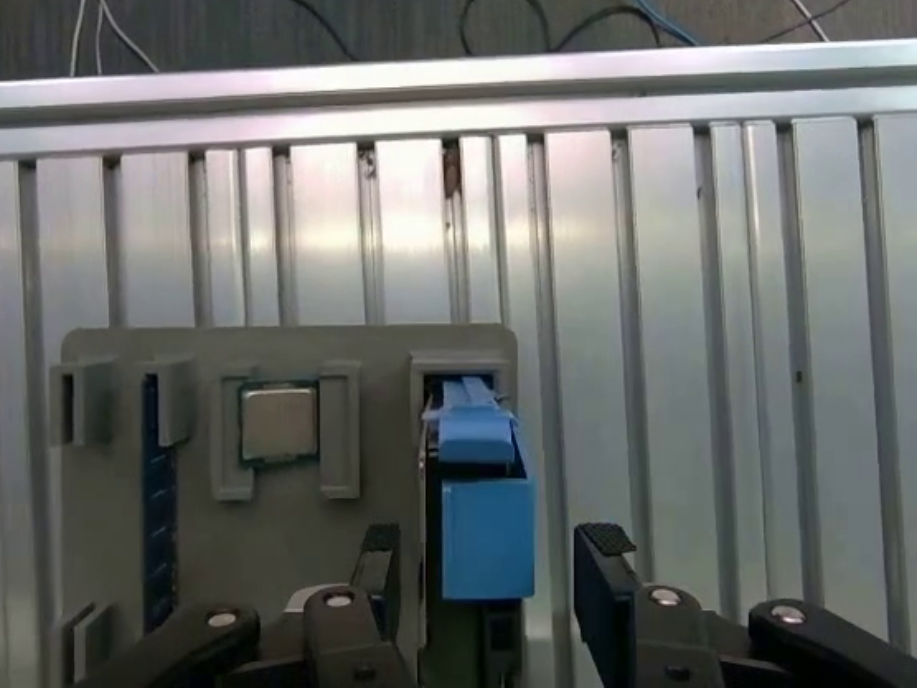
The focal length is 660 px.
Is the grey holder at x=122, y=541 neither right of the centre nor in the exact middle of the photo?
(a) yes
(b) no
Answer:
(a) yes
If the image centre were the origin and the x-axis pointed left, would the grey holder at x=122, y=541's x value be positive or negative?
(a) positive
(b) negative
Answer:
(a) positive
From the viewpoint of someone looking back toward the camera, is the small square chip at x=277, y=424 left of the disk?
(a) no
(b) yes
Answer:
(a) no
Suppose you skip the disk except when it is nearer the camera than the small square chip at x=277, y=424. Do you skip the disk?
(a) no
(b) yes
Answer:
(a) no
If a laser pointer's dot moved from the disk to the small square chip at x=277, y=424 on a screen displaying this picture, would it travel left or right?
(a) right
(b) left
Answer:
(b) left
